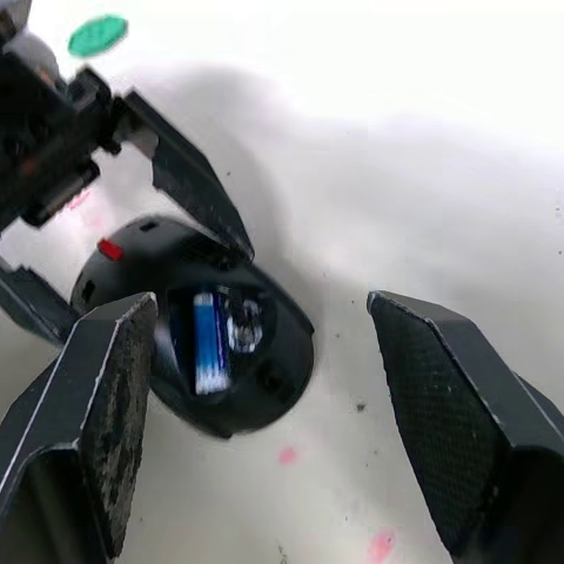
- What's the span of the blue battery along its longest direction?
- 3.3cm.
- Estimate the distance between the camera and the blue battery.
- 14.8cm.
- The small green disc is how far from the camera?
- 34.1cm.
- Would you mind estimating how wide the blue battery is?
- 1.0cm.
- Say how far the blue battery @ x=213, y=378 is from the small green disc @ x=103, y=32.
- 30.0cm.
